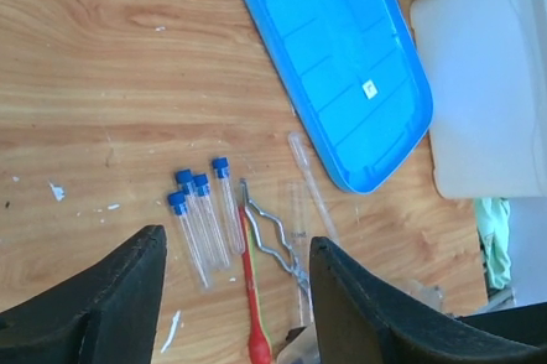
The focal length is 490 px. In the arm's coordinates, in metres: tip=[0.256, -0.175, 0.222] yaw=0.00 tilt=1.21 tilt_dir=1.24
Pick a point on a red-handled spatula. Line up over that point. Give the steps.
Red-handled spatula: pixel (251, 301)
Going straight down, the gripper lands at: (27, 260)
Error right in the image ≈ 0.192 m
Error up in the image ≈ -0.026 m
Image right, in the arm's axes = (cos(yaw), sin(yaw)) = (cos(0.00), sin(0.00)) = (1.000, 0.000)
Image up, in the arm's axes = (-sin(yaw), cos(yaw)) = (0.000, 1.000)
Move = error right × image right + error up × image up = 0.192 × (1.000, 0.000) + (-0.026) × (0.000, 1.000) = (0.192, -0.026) m
New position = tip + move = (0.256, -0.175) + (0.192, -0.026) = (0.448, -0.201) m
Length of the move = √(0.192² + (-0.026)²) = 0.194 m
Lined up before moving (within 0.02 m)? 0.194 ≥ 0.02, so no
